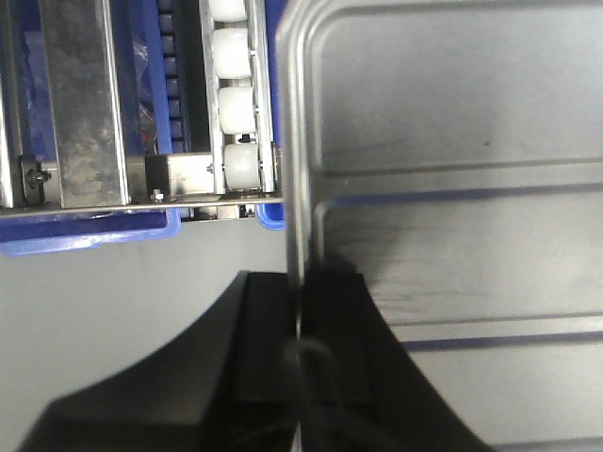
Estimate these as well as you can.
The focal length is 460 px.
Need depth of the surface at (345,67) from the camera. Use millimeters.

That's 111 mm.

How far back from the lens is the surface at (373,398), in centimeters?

It's about 6.9 cm away.

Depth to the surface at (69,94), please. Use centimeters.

The camera is 26.5 cm from the surface at (69,94).

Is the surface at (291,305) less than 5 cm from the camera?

no

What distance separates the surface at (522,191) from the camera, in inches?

Close to 4.6 in.

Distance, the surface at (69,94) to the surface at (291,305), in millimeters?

About 223 mm, straight-line.

